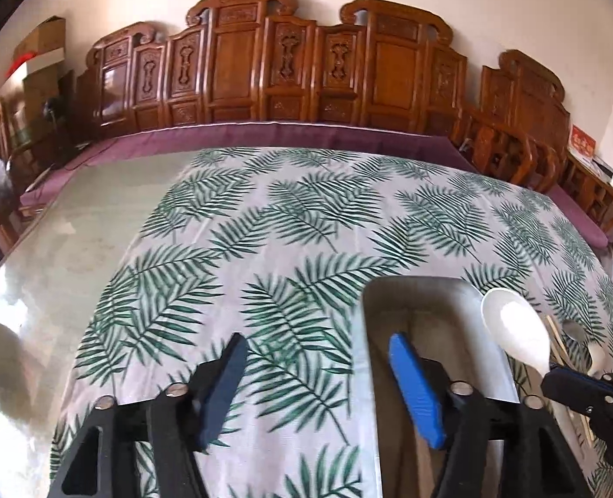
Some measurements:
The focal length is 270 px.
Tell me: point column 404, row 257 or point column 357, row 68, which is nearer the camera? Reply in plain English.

Point column 404, row 257 is closer.

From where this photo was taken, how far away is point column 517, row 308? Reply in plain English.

That's 11.1 cm.

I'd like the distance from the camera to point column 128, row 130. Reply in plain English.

That's 108.2 cm.

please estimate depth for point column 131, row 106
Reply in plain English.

The depth is 102.2 cm.

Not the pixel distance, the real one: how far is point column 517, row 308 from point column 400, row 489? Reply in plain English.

Approximately 15.6 cm.

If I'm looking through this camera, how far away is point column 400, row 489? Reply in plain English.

Its depth is about 12.9 cm.

